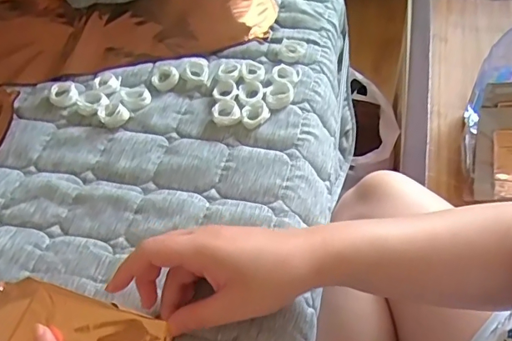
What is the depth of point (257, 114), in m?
0.482
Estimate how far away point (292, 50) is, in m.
0.538
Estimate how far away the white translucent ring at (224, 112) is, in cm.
48.8
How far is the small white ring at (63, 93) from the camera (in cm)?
52.0
